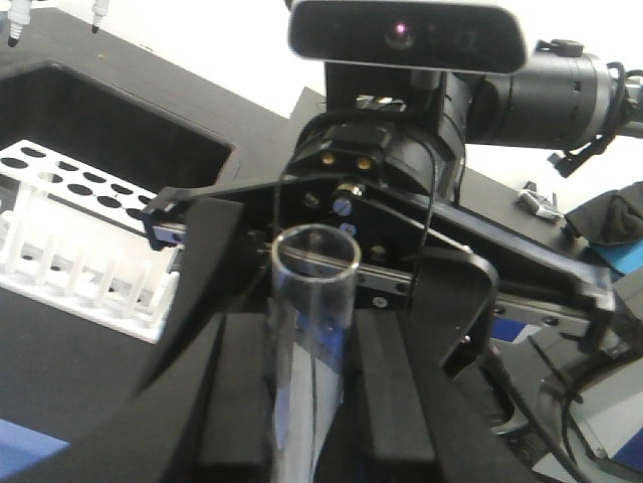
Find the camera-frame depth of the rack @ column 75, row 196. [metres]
0.45
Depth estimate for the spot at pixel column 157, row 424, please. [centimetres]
7
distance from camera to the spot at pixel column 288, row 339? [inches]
4
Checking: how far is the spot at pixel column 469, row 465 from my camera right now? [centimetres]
7
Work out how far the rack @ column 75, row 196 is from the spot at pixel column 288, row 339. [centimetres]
40
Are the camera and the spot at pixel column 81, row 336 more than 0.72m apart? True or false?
False.
